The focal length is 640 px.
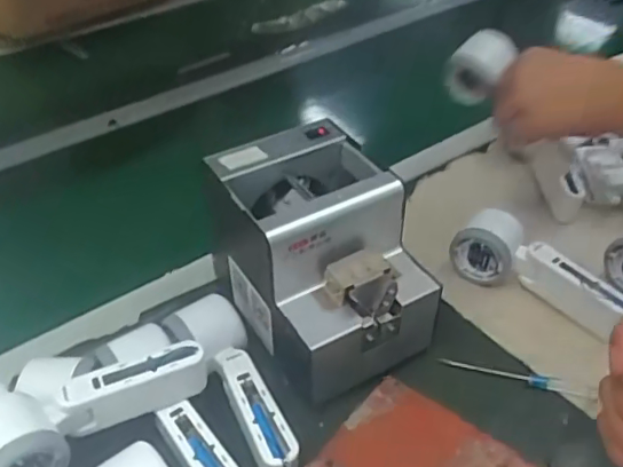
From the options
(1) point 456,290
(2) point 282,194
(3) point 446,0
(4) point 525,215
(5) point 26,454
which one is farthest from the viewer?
(3) point 446,0

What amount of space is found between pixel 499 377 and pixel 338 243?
0.181 metres

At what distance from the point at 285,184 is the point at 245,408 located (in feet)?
0.621

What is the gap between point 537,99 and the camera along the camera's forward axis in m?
0.580

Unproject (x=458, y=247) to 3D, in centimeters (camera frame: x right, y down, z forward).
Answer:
(14.1, 1.4, 61.1)

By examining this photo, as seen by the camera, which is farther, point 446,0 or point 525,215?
point 446,0

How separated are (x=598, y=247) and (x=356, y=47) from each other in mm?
583

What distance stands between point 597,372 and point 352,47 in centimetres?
70.3

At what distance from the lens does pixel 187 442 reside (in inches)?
17.70

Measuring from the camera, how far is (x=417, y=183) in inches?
28.44

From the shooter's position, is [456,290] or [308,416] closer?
[308,416]

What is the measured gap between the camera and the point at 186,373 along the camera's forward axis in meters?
0.457

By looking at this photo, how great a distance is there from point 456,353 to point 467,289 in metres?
0.081

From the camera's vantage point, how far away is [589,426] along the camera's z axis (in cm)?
50.0

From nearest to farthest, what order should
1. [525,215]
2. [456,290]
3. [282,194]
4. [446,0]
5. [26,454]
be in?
[26,454] → [282,194] → [456,290] → [525,215] → [446,0]

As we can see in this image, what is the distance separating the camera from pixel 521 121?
1.918 ft

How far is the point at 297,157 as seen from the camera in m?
0.539

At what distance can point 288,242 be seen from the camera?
0.469 metres

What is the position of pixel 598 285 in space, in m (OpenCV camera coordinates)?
(0.251, 0.046, 0.557)

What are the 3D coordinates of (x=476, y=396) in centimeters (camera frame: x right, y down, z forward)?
(13.6, 13.4, 52.3)

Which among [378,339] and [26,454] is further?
[378,339]

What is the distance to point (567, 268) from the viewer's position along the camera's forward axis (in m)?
0.569
